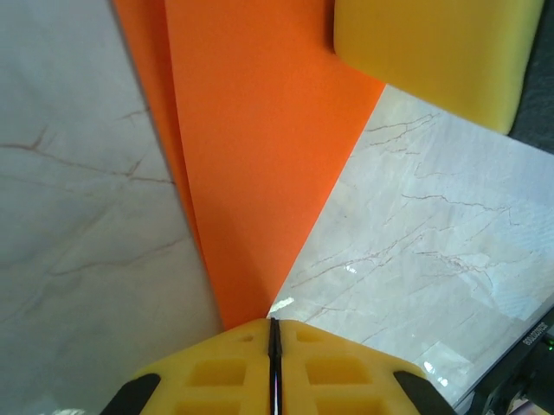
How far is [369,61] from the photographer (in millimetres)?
67

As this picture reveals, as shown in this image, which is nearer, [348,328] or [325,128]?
[325,128]

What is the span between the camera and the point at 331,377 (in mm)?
72

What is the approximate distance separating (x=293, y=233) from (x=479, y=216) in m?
0.12

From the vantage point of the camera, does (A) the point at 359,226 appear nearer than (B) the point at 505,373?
Yes

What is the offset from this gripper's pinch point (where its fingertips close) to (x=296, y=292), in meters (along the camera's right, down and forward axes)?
(0.006, -0.011, 0.006)

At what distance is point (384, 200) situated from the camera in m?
0.11

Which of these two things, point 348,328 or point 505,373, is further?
point 505,373

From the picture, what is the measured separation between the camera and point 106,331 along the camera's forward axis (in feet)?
0.22

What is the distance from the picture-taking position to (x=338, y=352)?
0.07m

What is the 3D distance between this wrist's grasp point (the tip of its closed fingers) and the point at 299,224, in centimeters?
3.2

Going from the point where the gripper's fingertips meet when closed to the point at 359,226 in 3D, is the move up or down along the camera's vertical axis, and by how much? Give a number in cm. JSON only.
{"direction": "up", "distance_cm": 2.9}

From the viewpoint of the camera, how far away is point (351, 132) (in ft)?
0.29

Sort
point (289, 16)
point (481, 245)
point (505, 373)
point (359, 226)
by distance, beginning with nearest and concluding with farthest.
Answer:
point (289, 16), point (359, 226), point (481, 245), point (505, 373)

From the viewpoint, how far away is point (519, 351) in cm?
30.7

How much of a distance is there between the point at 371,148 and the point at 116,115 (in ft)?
0.22

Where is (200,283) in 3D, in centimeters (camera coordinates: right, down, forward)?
(-1.6, 1.7, 7.8)

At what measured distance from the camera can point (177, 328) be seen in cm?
7.9

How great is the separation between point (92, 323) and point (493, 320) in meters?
0.26

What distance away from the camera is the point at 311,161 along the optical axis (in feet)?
0.28

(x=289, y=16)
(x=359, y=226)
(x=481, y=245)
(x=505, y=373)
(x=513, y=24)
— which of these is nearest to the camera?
(x=513, y=24)

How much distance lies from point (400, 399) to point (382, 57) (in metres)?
0.06

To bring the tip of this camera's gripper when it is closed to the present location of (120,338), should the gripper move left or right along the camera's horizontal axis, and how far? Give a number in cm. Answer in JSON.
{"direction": "left", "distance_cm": 3.3}

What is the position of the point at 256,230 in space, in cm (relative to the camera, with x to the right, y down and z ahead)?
(-0.4, 0.5, 8.1)

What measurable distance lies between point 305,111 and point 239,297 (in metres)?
0.05

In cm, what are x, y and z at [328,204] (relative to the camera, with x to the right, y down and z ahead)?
(1.6, -0.1, 9.4)

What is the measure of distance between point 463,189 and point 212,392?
0.13 m
